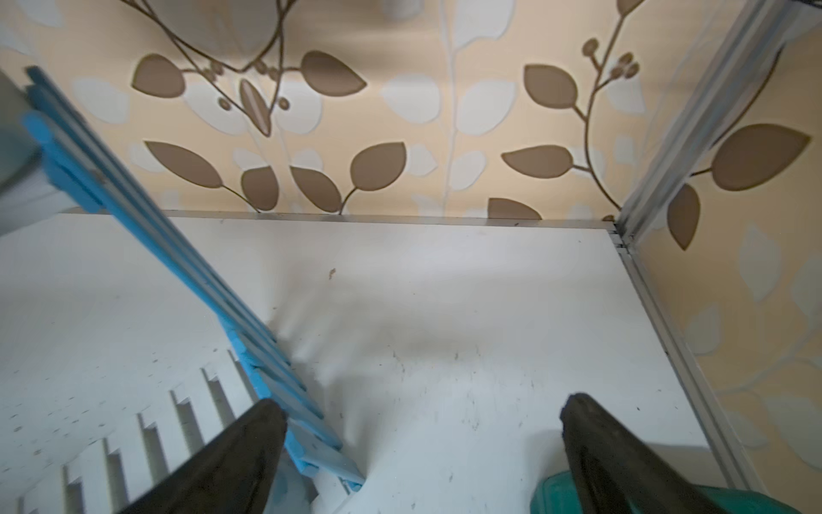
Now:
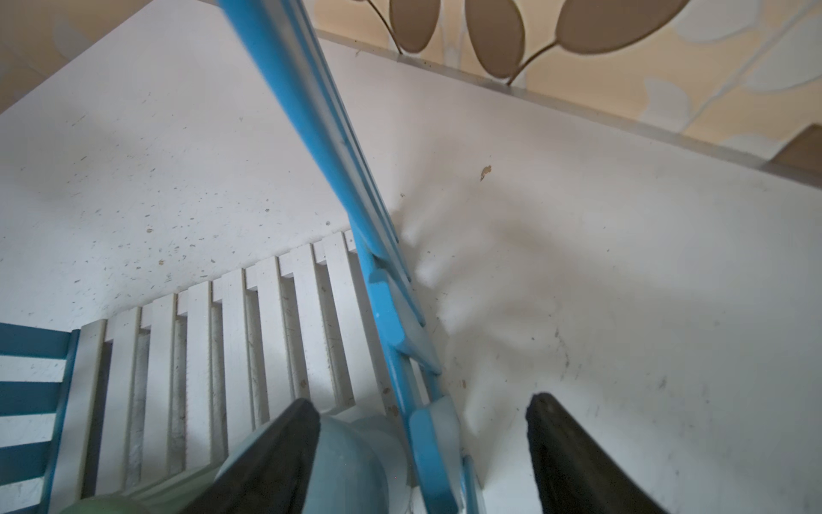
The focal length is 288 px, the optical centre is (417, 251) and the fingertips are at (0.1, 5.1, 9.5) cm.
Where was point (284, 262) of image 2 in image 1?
[179, 392]
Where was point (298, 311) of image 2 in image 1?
[198, 426]
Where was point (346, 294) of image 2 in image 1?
[239, 394]
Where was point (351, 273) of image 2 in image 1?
[240, 377]
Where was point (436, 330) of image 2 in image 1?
[315, 389]
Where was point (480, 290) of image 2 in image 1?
[342, 349]
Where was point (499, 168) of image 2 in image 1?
[341, 268]
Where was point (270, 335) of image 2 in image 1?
[175, 459]
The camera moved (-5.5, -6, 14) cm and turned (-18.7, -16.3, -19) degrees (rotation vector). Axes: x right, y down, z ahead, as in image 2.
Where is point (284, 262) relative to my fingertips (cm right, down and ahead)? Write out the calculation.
Match in image 1: (179, 392)
Lens distortion: small, but non-square pixels can throw off triangulation
Depth ≈ 27.5 cm
Right of the camera = (x − centre x) × depth ÷ focal length = (284 − 417) × 27.5 ÷ 288 = -12.7 cm
Down from the camera = (y − centre y) × depth ÷ focal length = (262 − 251) × 27.5 ÷ 288 = 1.1 cm
From the fingertips = (right, down, depth) − fingertips = (-12.7, 1.1, 27.5) − (0.1, 5.1, 9.5) = (-12.8, -4.0, 18.0) cm
Between the fingers? no
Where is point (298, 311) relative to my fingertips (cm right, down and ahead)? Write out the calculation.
Match in image 1: (198, 426)
Lens distortion: small, but non-square pixels can throw off triangulation
Depth ≈ 25.1 cm
Right of the camera ≈ -10.4 cm
Down from the camera ≈ 4.9 cm
From the fingertips = (right, down, depth) − fingertips = (-10.4, 4.9, 25.1) − (0.1, 5.1, 9.5) = (-10.5, -0.2, 15.6) cm
Between the fingers? no
